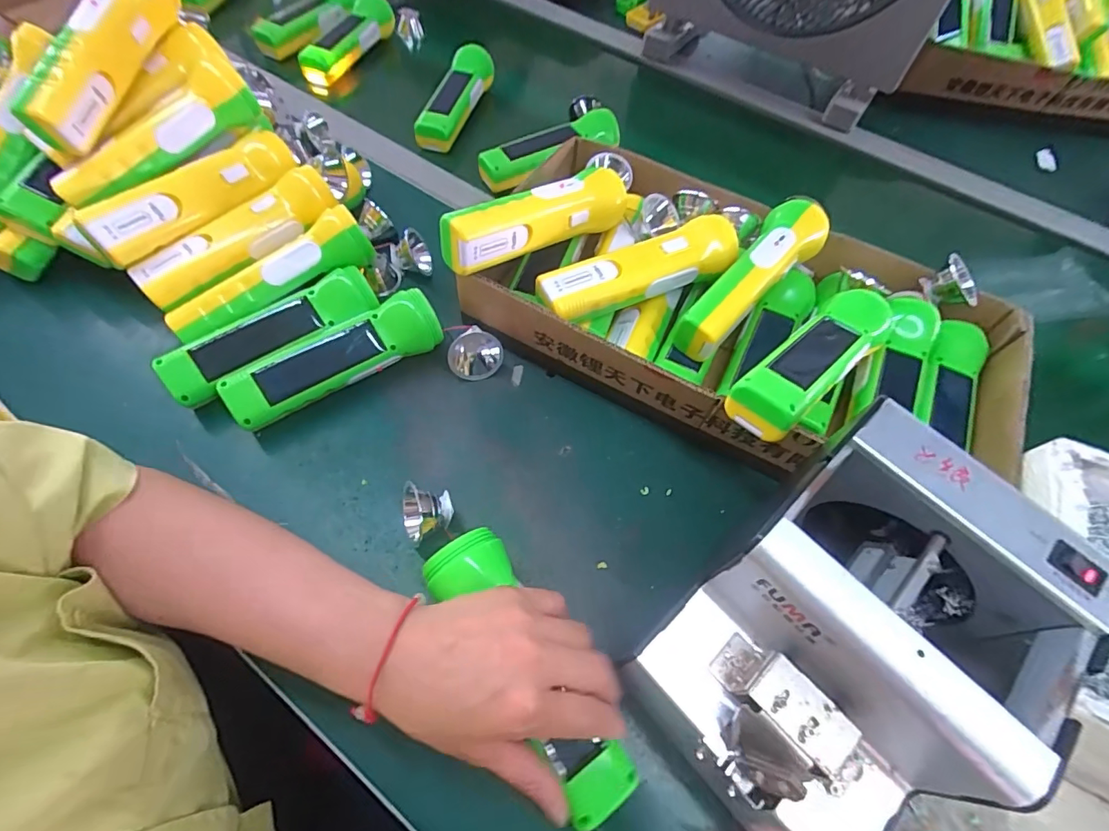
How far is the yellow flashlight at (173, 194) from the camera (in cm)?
40.6
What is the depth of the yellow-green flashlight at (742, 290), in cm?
40.3
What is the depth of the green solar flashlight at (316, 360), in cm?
39.5
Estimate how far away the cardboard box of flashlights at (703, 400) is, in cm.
40.3
